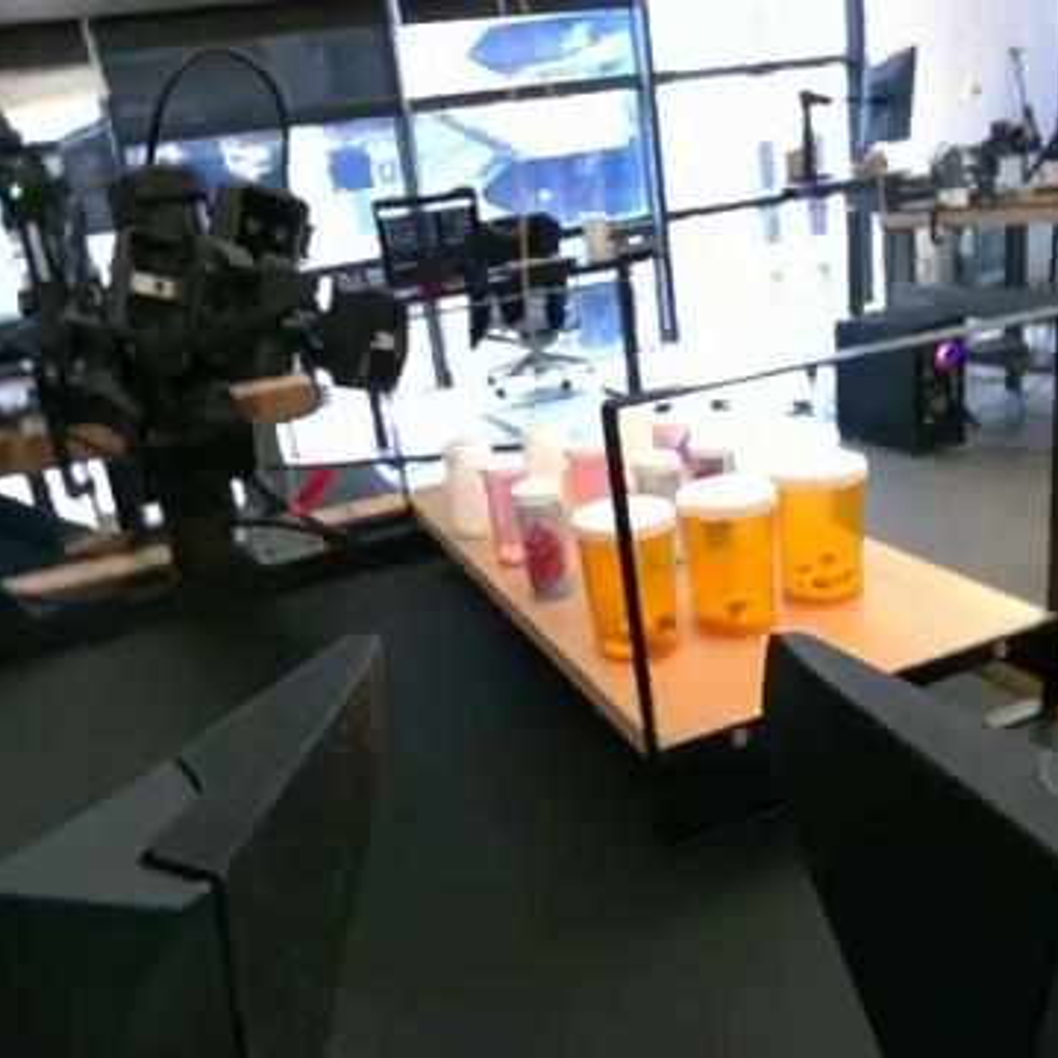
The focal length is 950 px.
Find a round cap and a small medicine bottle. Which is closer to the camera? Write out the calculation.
Round cap: at (533, 489), depth ~ 54.8 cm
Small medicine bottle: at (730, 501), depth ~ 42.9 cm
Depths: 42.9 < 54.8
Closer to the camera: small medicine bottle
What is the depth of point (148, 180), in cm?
56.1
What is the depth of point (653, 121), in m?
4.374
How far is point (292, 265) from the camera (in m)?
0.568
